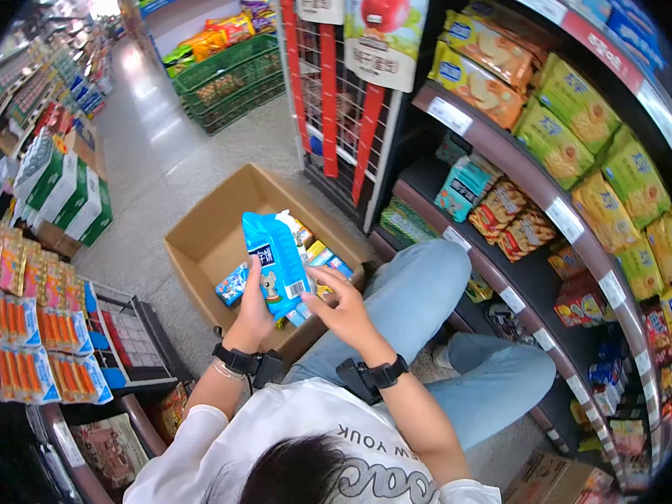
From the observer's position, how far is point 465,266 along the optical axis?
1.634ft

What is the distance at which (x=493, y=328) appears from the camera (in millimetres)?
762

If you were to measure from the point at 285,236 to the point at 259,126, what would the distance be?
1.189m

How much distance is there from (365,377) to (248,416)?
6.94 inches

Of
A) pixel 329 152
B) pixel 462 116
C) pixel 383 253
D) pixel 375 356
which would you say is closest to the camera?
pixel 375 356

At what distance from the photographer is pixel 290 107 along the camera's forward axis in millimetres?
751

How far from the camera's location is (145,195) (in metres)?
1.197

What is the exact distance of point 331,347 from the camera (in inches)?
18.94

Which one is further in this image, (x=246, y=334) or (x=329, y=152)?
(x=329, y=152)

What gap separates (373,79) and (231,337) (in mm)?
478

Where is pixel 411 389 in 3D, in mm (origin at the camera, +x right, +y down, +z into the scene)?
(106, 192, 315)

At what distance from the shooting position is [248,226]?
36.5 cm

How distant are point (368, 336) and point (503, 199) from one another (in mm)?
462

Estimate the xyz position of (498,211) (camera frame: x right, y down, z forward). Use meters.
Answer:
(0.379, -0.094, 0.516)

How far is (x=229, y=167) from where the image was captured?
1228 mm

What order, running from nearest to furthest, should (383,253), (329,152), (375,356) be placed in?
1. (375,356)
2. (329,152)
3. (383,253)

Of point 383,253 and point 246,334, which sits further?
point 383,253

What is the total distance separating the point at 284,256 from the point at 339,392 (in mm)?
217

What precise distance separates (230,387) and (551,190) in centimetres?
60.5

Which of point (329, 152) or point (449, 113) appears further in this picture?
point (329, 152)

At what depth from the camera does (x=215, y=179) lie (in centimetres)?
120.8

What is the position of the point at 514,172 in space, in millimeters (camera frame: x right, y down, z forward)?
(296, -131, 341)

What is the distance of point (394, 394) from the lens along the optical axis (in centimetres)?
32.4
